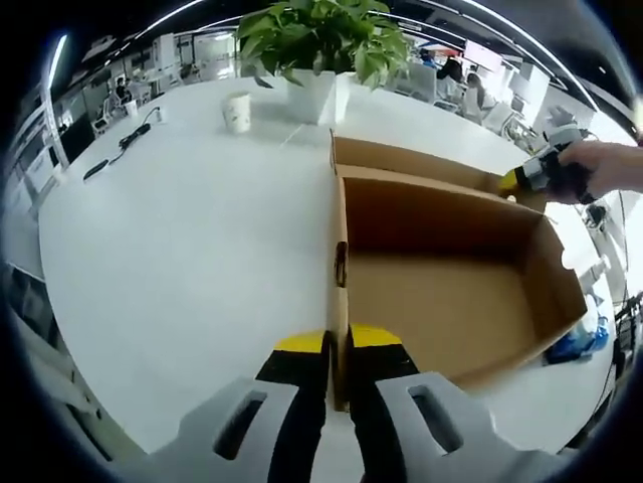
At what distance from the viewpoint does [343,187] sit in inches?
5.94

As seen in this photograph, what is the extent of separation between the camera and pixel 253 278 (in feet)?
0.636

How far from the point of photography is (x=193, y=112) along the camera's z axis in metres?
0.493

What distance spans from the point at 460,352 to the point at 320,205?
0.751 ft

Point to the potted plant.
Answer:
[317, 45]

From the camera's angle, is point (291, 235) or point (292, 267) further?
point (291, 235)

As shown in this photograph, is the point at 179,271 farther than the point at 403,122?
No

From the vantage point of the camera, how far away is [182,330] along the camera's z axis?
14.8 centimetres

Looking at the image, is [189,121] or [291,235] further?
[189,121]

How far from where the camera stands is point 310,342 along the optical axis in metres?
0.090

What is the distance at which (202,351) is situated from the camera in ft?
0.461

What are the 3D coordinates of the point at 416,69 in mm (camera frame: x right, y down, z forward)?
(1024, -1945, 1826)

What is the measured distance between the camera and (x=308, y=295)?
189 mm

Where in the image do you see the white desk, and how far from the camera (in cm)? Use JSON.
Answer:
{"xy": [180, 231], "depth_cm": 21.7}

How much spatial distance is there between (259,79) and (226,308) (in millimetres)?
487

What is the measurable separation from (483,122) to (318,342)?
9.463ft

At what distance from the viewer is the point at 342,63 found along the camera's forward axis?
299 millimetres

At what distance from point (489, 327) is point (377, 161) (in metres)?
0.266

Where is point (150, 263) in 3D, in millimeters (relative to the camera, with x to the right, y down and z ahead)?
(-215, 36, 184)
